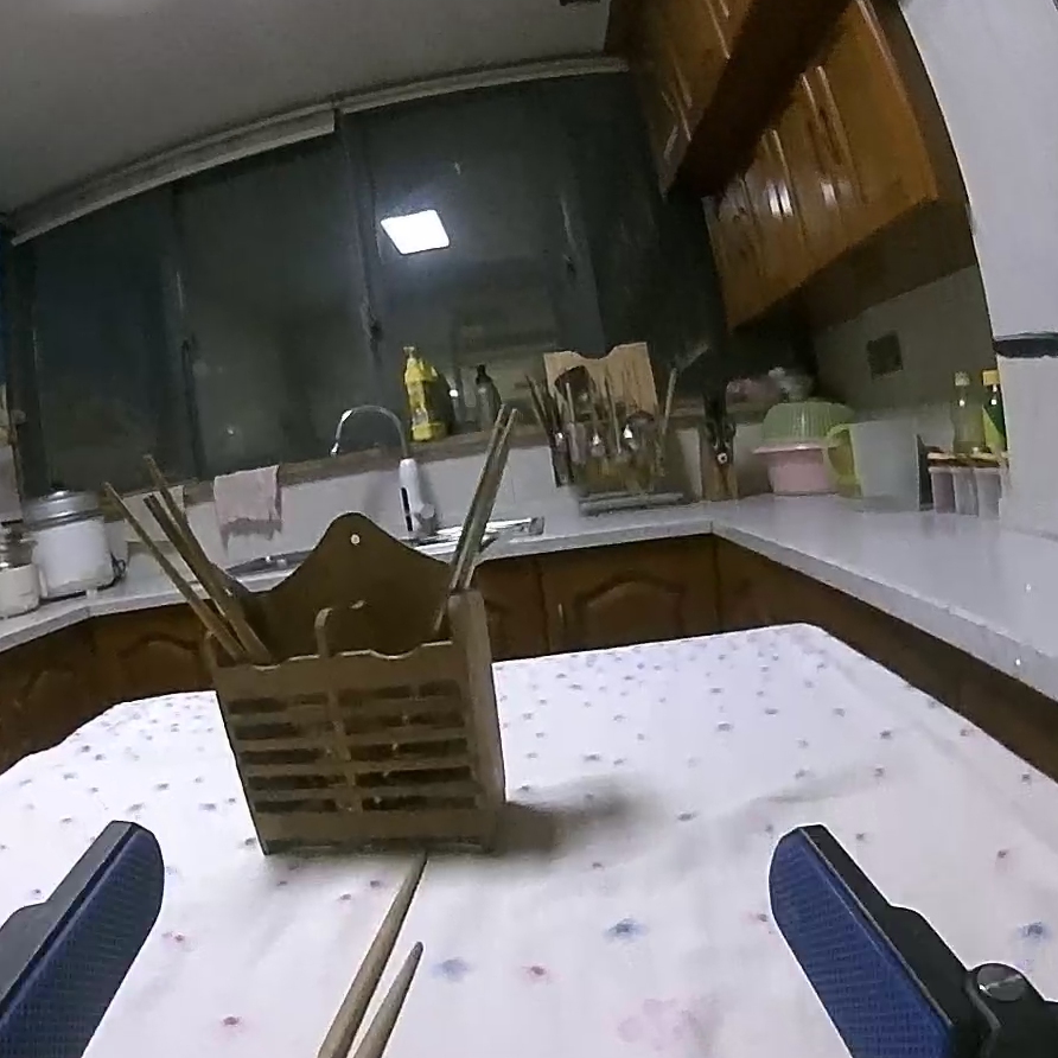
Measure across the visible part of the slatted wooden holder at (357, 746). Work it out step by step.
True span ≈ 19.1 cm
Edges: (336, 520), (371, 846)
Span in the image = √((371 − 336)² + (846 − 520)²) = 328 px
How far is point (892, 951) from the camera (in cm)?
7.0
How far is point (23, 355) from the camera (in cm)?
221.4
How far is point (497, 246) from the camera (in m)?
2.011
